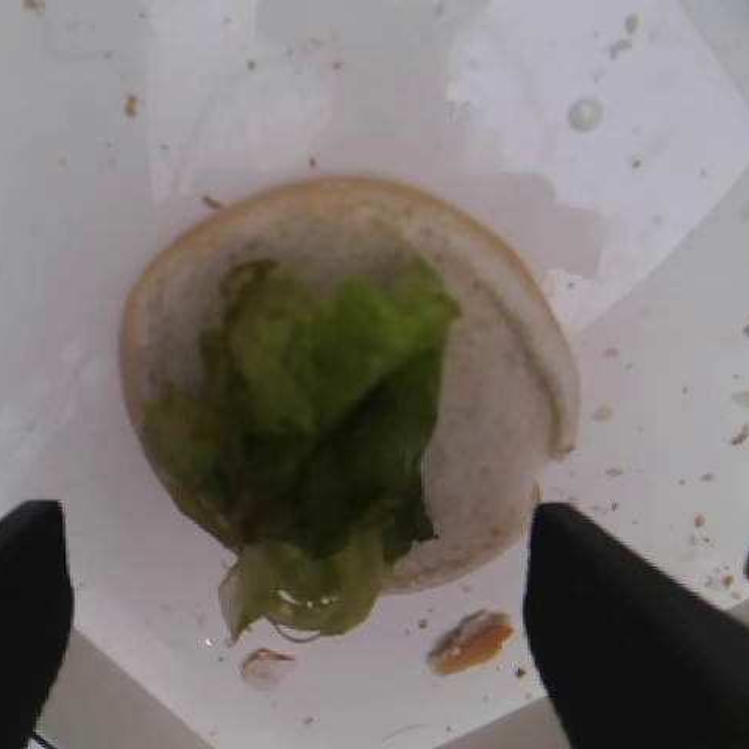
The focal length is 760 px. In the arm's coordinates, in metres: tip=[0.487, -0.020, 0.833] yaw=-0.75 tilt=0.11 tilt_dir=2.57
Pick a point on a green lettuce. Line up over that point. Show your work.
Green lettuce: at (292, 453)
Where the gripper would land: (305, 516)
Gap right in the image ≈ -0.002 m
Gap up in the image ≈ 0.010 m
Image right, in the arm's axes = (cos(yaw), sin(yaw)) = (cos(-0.75), sin(-0.75)) = (0.732, -0.682)
Image up, in the arm's axes = (-sin(yaw), cos(yaw)) = (0.682, 0.732)
Move = gap right × image right + gap up × image up = -0.002 × (0.732, -0.682) + 0.010 × (0.682, 0.732) = (0.005, 0.009) m
New position = tip + move = (0.487, -0.020) + (0.005, 0.009) = (0.492, -0.011) m
Length of the move = √(0.005² + 0.009²) = 0.010 m
Lined up before the move (within 0.02 m)? 0.010 < 0.02, so yes
